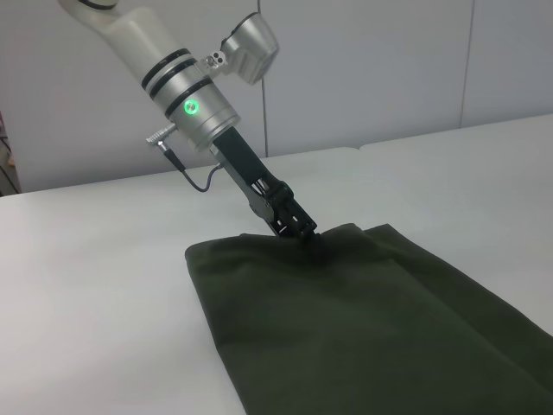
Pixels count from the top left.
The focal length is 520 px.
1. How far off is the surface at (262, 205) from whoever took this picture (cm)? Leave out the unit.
55.8
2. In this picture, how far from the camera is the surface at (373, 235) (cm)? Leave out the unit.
61.0
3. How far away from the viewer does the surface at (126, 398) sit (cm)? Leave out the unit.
39.4
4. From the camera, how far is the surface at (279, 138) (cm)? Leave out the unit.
89.9
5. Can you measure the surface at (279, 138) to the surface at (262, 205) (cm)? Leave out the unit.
36.1
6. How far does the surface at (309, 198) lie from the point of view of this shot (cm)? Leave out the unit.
72.3
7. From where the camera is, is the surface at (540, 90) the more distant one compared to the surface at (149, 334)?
yes
